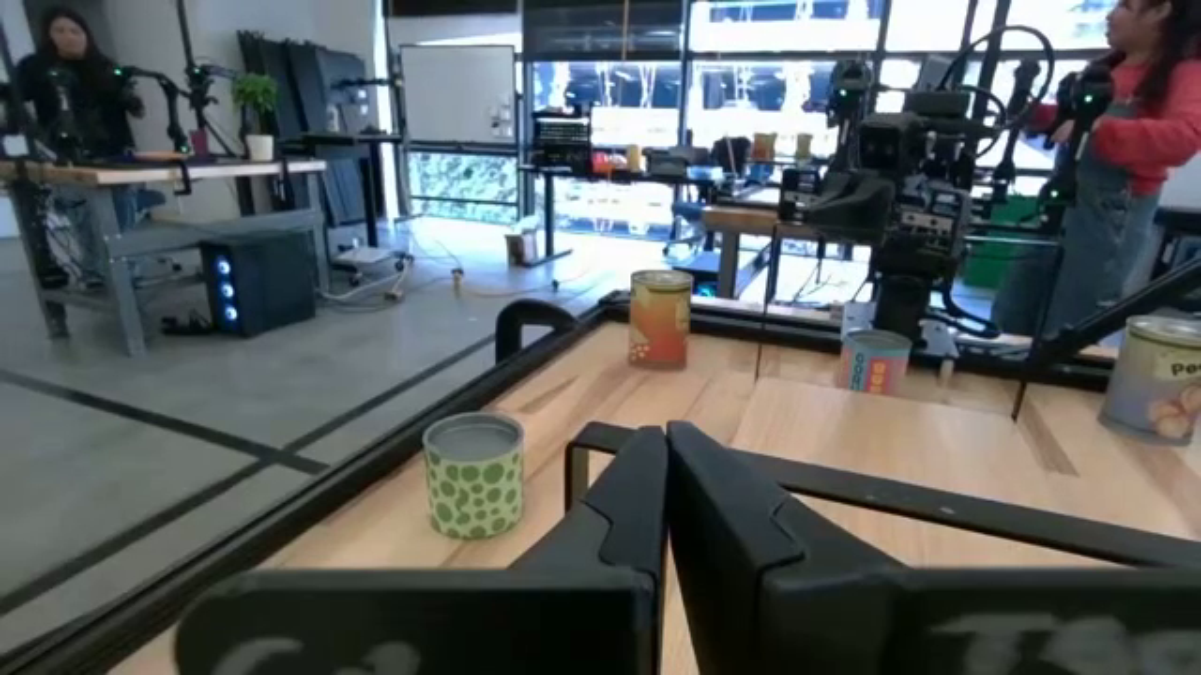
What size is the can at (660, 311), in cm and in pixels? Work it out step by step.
Physical size ≈ 10.3 cm
Endpoints: (658, 366), (662, 270)
Apparent size = √((662 − 658)² + (366 − 270)²) = 96 px
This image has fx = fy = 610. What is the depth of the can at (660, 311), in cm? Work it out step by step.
Distance from the camera = focal length × physical size ÷ apparent size = 610 × 10.3 ÷ 96 = 65.4 cm
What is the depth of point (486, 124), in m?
4.744
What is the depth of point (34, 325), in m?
2.948
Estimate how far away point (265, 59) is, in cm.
399.6
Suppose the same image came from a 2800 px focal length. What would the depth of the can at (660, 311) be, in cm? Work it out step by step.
Distance from the camera = focal length × physical size ÷ apparent size = 2800 × 10.3 ÷ 96 = 300.4 cm
